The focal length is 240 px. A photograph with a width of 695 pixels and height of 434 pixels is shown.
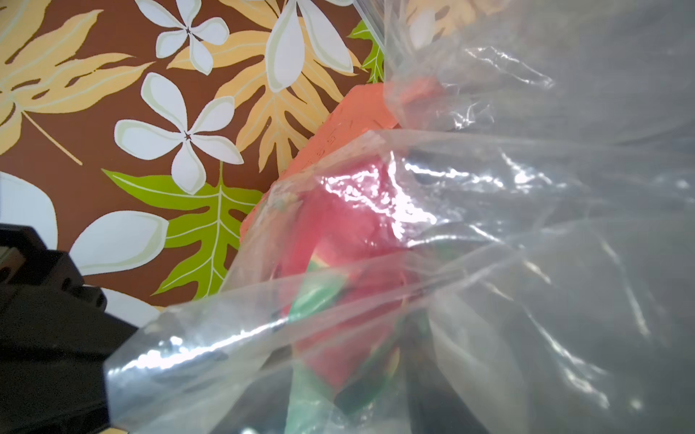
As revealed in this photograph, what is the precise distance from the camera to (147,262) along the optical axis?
13.43 inches

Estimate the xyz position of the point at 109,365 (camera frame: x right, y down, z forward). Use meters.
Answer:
(-0.091, 0.054, 0.094)

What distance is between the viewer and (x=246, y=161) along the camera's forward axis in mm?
388

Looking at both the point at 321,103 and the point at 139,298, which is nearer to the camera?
the point at 139,298

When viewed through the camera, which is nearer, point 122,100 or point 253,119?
point 122,100

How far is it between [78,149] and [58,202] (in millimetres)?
62

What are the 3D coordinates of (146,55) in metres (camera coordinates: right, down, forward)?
(-0.251, -0.188, 0.304)

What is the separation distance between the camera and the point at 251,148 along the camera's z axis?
0.388m

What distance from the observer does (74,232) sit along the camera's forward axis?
0.297 metres

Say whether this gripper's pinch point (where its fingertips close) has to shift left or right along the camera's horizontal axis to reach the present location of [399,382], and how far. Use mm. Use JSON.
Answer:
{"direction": "right", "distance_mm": 22}

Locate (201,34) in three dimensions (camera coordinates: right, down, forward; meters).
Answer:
(-0.197, -0.230, 0.330)

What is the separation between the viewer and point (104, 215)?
12.17 inches

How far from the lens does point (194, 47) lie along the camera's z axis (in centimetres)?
32.8

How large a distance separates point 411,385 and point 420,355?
24 millimetres

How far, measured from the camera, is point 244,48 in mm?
360

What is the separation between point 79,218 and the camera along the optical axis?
0.977ft

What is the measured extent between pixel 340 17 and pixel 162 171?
1.224 ft

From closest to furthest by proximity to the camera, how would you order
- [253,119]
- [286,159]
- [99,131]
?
1. [99,131]
2. [253,119]
3. [286,159]

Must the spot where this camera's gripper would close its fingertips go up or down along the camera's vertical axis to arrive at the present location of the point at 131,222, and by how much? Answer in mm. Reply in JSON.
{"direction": "up", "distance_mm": 44}

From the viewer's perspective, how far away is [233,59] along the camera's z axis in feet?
1.164

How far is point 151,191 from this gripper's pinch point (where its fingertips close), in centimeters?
36.4

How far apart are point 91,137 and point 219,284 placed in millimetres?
240

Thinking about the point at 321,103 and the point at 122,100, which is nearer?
the point at 122,100

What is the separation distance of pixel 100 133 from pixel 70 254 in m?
0.142

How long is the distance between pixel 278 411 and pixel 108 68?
0.401 meters

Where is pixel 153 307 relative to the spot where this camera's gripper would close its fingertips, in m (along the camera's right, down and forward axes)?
(-0.281, 0.074, 0.259)

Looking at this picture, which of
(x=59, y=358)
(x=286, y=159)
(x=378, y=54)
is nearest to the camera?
(x=59, y=358)
